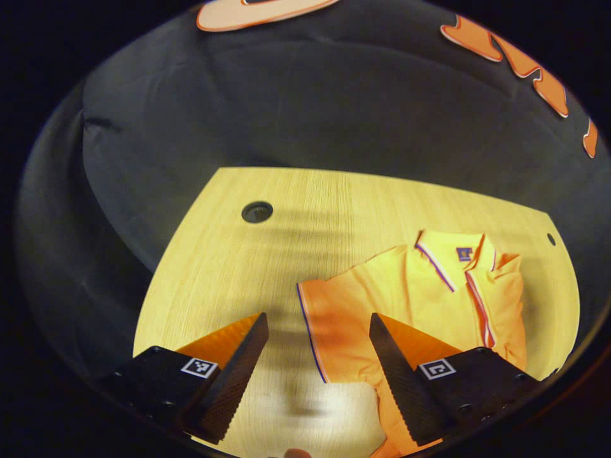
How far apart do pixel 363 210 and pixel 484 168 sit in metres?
0.33

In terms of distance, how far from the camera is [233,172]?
44.1 centimetres

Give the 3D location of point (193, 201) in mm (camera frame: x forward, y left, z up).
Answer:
(462, 288, 80)

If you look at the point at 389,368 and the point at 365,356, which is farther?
the point at 365,356

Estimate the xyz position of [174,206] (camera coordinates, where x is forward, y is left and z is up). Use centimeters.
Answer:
(45.3, 34.6, 6.9)

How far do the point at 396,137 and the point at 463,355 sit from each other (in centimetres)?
38.3

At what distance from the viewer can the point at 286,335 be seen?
212 millimetres

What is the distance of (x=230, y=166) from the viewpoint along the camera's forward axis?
1.424ft

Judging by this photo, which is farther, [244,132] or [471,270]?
[244,132]

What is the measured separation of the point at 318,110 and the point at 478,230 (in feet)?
1.32

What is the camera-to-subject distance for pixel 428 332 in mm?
189

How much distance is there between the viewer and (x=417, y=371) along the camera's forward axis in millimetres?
59

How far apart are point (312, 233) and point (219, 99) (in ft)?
1.08

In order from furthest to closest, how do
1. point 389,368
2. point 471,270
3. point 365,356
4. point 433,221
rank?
1. point 433,221
2. point 471,270
3. point 365,356
4. point 389,368

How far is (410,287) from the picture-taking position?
0.24 m

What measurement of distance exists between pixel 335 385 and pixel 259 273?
0.633 ft

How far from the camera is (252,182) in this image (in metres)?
0.41

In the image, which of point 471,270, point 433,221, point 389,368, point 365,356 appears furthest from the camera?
point 433,221

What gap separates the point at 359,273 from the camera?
0.843 ft

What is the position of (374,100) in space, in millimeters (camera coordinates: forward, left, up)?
(262, -110, 246)

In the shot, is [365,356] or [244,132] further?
[244,132]

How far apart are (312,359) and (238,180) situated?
40.0 centimetres

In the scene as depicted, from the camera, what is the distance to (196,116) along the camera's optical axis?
11.83 inches
